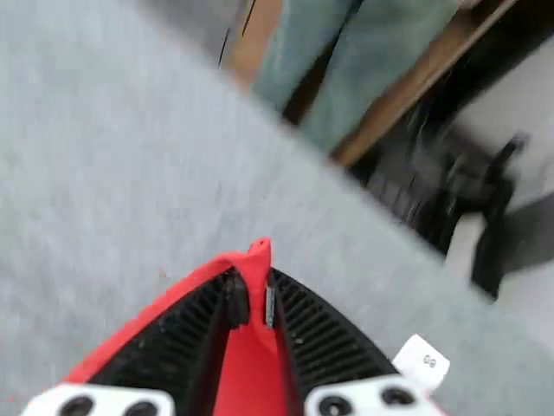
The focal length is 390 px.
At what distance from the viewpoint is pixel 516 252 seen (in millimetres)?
1244

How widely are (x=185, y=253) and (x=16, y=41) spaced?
0.277 metres

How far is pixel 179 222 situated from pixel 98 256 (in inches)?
3.08

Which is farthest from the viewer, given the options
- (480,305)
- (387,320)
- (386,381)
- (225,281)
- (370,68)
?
(370,68)

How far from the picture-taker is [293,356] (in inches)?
3.60

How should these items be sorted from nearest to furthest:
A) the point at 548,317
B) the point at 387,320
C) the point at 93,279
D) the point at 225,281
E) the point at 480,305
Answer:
the point at 225,281
the point at 93,279
the point at 387,320
the point at 480,305
the point at 548,317

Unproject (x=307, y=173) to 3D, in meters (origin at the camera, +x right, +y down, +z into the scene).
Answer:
(0.048, -0.037, 0.467)

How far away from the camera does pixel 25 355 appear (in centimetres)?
29.4

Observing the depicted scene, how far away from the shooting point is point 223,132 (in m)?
0.447

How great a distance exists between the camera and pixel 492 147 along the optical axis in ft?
5.278

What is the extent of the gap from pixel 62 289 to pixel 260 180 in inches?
8.59

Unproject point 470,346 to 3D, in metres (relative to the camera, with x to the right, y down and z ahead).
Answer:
(0.229, 0.160, 0.447)

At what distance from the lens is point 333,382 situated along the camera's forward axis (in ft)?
0.271

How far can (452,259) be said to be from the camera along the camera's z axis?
53.91 inches

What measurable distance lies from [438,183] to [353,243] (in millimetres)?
1284

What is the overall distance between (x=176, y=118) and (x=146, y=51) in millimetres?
93

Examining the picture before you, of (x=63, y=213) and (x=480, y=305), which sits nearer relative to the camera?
(x=63, y=213)

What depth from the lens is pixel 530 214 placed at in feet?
4.246

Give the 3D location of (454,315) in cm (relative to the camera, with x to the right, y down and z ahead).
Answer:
(21.7, 12.8, 45.7)

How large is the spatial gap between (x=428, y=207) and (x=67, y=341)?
1.437 m

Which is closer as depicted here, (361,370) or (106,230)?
(361,370)

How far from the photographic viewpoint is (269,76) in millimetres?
1021

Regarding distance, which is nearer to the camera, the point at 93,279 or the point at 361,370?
the point at 361,370
